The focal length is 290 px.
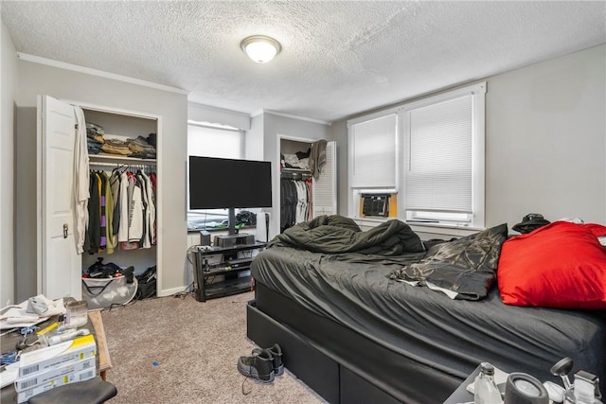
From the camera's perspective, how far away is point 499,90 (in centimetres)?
316

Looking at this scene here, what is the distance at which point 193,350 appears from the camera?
2.32 meters

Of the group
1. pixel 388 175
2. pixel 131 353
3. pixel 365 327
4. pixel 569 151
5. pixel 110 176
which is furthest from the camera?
pixel 388 175

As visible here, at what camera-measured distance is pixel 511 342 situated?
109 centimetres

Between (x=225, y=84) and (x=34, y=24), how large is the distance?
168cm

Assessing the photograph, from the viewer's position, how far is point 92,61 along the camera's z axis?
288cm

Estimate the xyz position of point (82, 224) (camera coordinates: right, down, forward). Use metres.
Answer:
(-2.17, 0.22, 2.86)

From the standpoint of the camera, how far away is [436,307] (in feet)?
4.29

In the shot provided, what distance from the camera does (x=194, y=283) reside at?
3.56 meters

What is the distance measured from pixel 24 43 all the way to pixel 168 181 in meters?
1.72

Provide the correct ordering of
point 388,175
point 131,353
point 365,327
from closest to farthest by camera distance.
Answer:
1. point 365,327
2. point 131,353
3. point 388,175

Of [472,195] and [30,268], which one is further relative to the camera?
[472,195]

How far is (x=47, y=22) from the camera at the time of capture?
2.24 m

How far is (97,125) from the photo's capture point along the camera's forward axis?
11.3 feet

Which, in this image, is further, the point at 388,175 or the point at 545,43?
the point at 388,175

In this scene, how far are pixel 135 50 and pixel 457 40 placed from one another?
2.86 meters

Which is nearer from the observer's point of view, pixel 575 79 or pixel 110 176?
pixel 575 79

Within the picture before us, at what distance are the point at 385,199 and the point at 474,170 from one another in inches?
50.3

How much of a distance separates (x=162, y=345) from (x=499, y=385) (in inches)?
94.3

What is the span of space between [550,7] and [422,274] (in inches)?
83.4

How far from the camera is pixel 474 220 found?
336 centimetres

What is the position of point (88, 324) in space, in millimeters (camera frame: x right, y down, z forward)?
(-1100, 631, 1488)

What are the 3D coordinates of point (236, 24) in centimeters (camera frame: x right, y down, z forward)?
(-51, -137, 223)
